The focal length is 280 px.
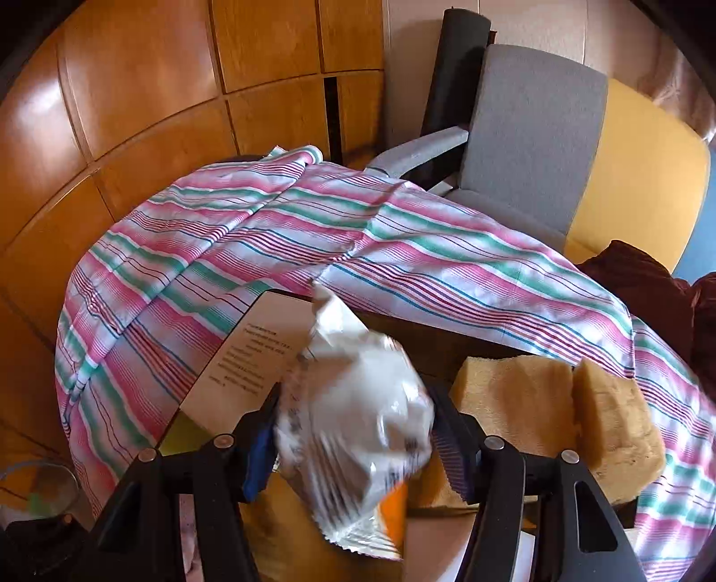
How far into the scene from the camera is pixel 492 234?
275 millimetres

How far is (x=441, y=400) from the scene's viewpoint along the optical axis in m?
0.094

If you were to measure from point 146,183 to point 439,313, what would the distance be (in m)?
0.710

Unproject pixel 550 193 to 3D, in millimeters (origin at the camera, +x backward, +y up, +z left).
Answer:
(-569, 335, -535)

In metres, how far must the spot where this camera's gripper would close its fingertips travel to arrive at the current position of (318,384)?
0.043

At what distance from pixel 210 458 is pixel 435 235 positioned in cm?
27.6

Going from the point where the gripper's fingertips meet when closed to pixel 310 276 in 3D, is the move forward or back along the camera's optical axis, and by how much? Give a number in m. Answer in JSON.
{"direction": "forward", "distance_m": 0.109}

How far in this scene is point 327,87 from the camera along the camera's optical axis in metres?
0.725

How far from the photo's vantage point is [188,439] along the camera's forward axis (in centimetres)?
11.5

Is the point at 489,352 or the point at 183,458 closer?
the point at 183,458

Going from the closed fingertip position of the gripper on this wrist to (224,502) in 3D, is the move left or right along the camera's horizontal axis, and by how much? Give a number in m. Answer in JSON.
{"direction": "left", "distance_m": 0.033}

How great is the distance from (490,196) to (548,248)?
53.9 centimetres

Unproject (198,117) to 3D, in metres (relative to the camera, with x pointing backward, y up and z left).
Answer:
(-0.480, 0.504, 0.406)

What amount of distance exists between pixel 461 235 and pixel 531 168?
571 millimetres

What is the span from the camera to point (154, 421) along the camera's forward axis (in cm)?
16.5

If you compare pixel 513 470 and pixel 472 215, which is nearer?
pixel 513 470

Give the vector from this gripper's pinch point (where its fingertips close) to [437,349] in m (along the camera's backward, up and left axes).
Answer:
(-0.023, 0.017, -0.045)

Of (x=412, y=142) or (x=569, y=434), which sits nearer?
(x=569, y=434)

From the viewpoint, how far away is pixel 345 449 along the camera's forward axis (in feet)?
0.244

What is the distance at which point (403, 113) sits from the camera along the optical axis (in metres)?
0.972

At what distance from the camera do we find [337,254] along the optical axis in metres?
0.265

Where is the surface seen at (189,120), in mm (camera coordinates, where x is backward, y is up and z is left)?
(-463, 489, 423)

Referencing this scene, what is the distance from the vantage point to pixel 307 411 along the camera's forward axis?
84mm

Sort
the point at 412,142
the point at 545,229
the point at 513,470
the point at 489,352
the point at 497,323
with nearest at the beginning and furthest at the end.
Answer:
1. the point at 513,470
2. the point at 489,352
3. the point at 497,323
4. the point at 412,142
5. the point at 545,229

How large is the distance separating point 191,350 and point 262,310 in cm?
9.7

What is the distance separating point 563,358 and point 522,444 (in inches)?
4.88

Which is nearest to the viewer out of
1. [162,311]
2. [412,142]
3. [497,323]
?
[497,323]
